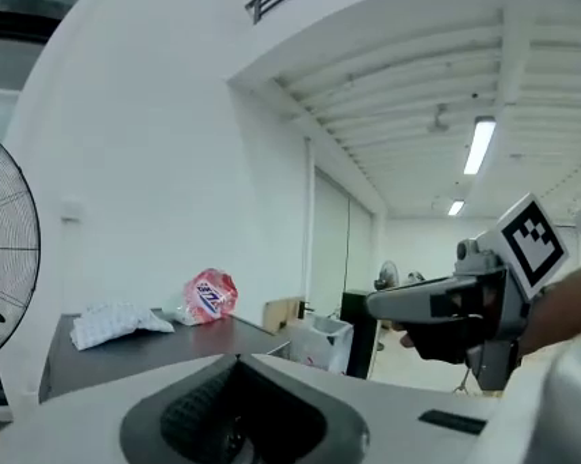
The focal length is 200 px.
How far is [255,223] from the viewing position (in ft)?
5.185

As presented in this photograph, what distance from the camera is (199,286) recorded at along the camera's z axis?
0.637 metres

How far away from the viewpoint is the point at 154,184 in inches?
36.73

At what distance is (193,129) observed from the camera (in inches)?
45.26

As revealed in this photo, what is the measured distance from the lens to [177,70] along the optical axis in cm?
104.2

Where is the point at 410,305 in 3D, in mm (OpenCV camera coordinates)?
(114, 64, 181)

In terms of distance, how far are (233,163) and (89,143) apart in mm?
928

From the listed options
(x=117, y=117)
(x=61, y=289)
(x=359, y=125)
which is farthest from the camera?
(x=359, y=125)

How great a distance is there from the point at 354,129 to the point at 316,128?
526 millimetres

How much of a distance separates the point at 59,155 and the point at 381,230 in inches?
234.34

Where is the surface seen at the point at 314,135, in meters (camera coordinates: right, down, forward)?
(0.318, -1.135, 2.410)

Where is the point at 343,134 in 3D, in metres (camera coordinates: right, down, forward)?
(0.726, -1.274, 2.675)

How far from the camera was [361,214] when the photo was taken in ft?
15.178

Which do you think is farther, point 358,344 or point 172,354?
point 358,344

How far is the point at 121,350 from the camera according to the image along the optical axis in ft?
1.039

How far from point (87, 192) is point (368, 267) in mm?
5345

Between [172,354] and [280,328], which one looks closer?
[172,354]

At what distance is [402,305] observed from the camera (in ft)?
0.610

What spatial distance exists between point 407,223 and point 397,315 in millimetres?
6139

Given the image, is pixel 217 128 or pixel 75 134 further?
pixel 217 128

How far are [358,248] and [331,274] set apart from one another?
1459 mm

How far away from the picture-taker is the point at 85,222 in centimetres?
63.1

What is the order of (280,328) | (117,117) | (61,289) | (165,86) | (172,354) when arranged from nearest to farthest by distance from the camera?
(172,354), (61,289), (117,117), (165,86), (280,328)
